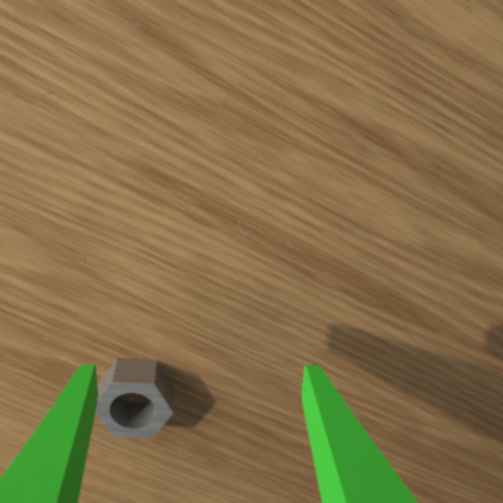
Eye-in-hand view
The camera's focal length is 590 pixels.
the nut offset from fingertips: left by 2 cm, down by 6 cm and forward by 5 cm
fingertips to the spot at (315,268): 7 cm
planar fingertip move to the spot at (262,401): right by 2 cm and down by 6 cm
